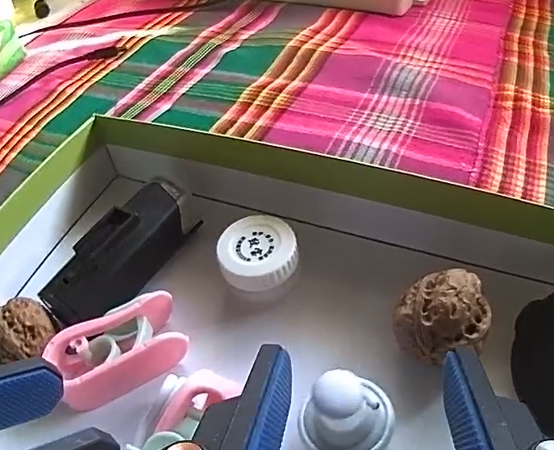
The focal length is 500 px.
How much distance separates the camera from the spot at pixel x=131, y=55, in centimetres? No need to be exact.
32 centimetres
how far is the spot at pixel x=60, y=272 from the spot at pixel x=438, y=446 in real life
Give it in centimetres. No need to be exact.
14 centimetres
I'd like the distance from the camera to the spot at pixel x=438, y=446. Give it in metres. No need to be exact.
0.12 metres
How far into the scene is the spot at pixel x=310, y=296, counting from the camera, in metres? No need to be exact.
0.17 metres
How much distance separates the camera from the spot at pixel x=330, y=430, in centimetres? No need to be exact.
11 centimetres
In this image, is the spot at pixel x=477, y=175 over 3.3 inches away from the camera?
yes
